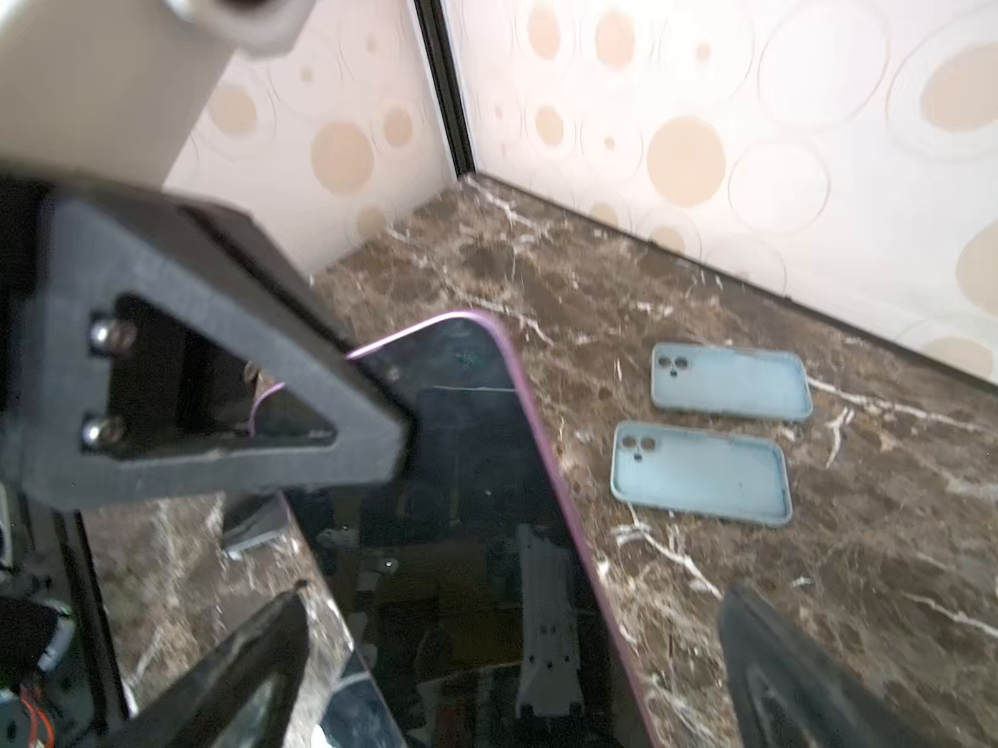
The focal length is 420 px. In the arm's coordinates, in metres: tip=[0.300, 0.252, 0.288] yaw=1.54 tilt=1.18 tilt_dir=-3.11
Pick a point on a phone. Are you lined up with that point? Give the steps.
Phone: at (472, 454)
Going straight down, the gripper lands at: (519, 628)
Gap right in the picture ≈ -0.007 m
Gap up in the picture ≈ 0.029 m
Picture right, in the arm's axes = (cos(yaw), sin(yaw)) = (cos(1.54), sin(1.54)) = (0.031, 1.000)
Picture up, in the arm's axes = (-sin(yaw), cos(yaw)) = (-1.000, 0.031)
Move = gap right · picture right + gap up · picture up = -0.007 · (0.031, 1.000) + 0.029 · (-1.000, 0.031) = (-0.029, -0.006) m
New position = tip + move = (0.300, 0.252) + (-0.029, -0.006) = (0.271, 0.246) m
Distance to move = √((-0.029)² + (-0.006)²) = 0.030 m
Lined up (within 0.02 m)? 0.030 ≥ 0.02, so no
